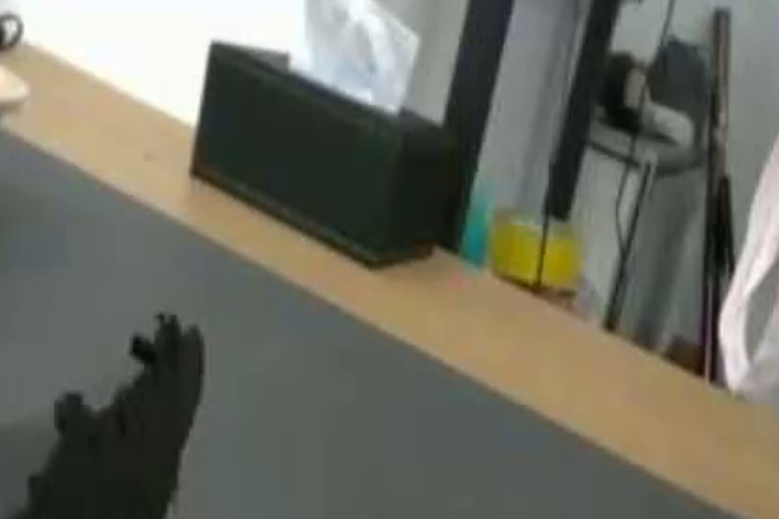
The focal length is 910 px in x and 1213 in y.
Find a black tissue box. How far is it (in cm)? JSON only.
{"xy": [351, 175], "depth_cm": 82.9}
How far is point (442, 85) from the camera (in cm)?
118.0
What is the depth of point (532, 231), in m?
1.32
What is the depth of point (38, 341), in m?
0.48
